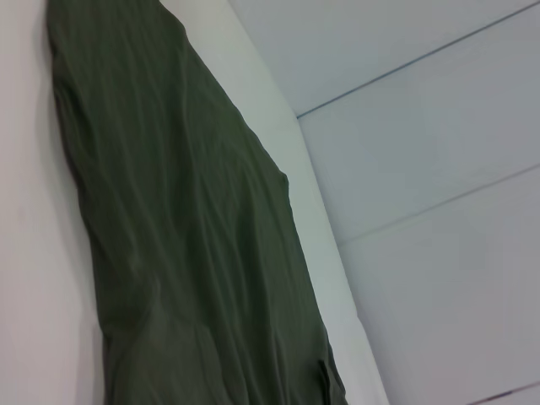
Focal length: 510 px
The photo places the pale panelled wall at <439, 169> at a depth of one hundred ten centimetres.
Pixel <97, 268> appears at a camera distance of twenty-seven centimetres.
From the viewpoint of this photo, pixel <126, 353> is twenty-five centimetres away.
